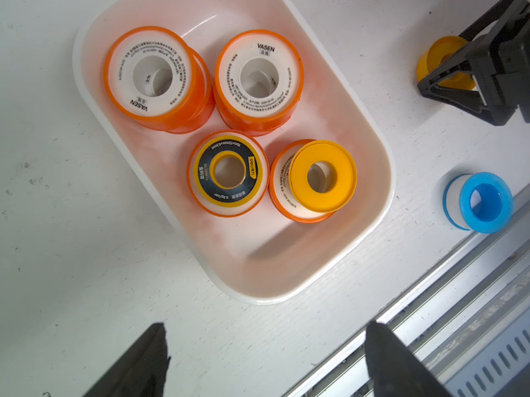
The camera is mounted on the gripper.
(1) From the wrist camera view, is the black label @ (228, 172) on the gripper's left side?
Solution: yes
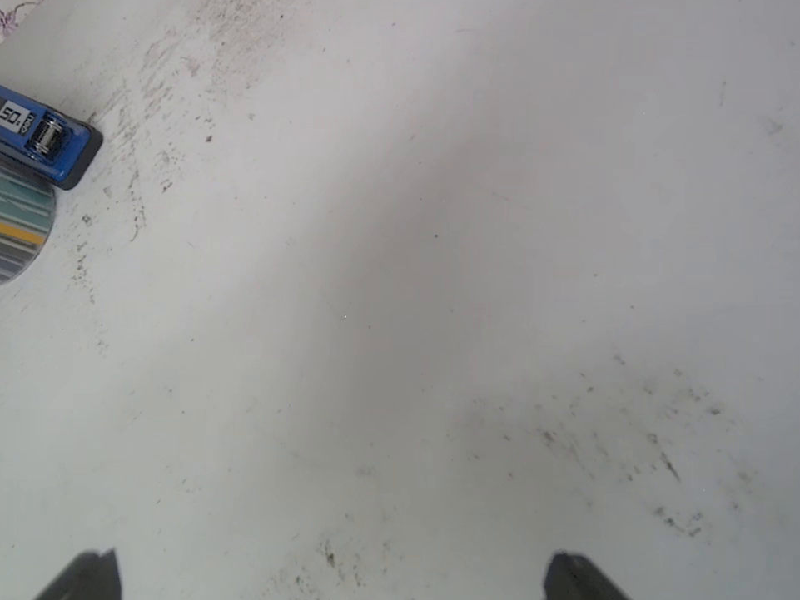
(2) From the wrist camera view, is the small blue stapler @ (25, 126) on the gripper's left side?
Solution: yes
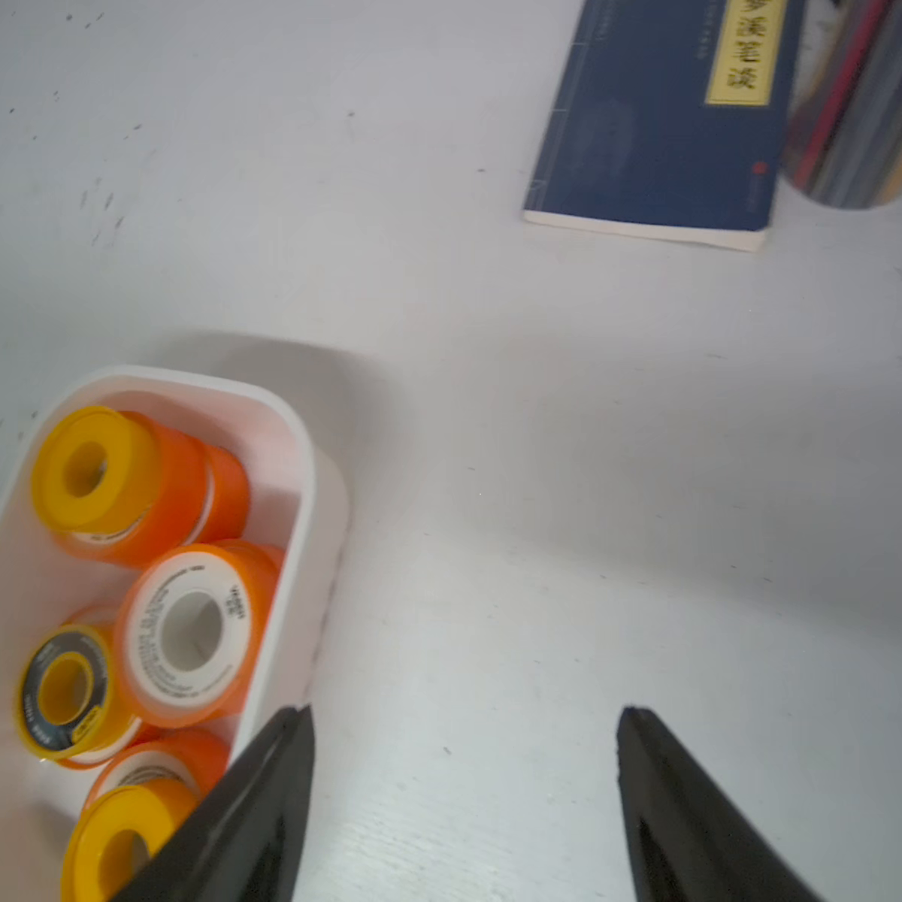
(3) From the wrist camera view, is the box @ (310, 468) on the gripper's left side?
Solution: yes
